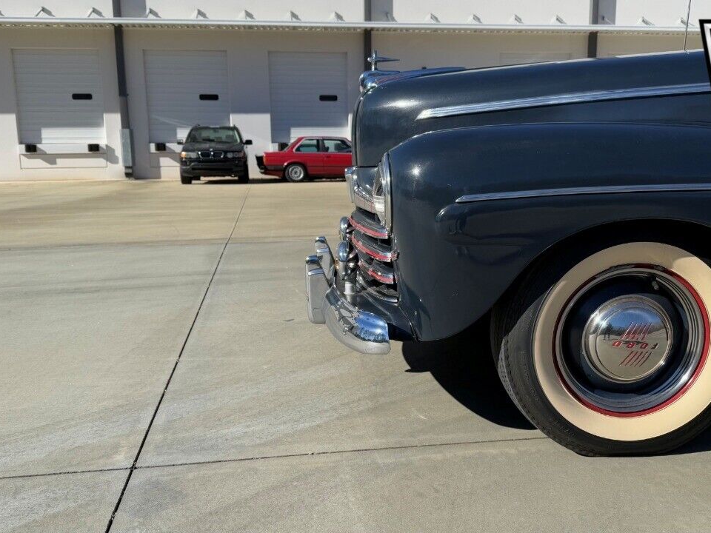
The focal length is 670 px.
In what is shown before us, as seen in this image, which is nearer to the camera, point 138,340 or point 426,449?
point 426,449

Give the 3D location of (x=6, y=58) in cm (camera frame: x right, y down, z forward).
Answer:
(-1013, -602, 1945)

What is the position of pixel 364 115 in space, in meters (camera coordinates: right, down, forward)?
(0.04, -0.78, 3.47)

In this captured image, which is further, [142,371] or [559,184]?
[142,371]

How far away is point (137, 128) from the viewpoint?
2044cm

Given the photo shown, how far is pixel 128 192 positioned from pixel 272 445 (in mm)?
13904

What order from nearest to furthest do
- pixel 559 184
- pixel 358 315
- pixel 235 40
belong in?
pixel 559 184, pixel 358 315, pixel 235 40

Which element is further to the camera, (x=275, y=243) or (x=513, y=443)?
(x=275, y=243)

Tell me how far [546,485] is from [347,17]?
65.4 feet

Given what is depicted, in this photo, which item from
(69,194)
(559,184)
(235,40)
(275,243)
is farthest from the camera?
(235,40)

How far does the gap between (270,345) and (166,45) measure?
60.2 ft

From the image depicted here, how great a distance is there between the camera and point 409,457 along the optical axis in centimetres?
256

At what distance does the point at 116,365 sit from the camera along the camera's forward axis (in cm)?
368

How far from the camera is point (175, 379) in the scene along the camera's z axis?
3.44m

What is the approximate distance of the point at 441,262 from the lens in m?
2.35

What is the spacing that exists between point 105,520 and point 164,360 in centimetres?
159

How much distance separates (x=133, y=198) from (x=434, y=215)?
12234 mm

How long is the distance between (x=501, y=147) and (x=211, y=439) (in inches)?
64.5

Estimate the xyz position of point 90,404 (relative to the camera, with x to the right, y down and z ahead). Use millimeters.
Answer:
(-1248, 651, 3158)

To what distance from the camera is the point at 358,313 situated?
2731 millimetres

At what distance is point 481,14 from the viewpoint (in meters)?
20.7

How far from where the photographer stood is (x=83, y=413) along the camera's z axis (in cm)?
306

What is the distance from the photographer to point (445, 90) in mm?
3204
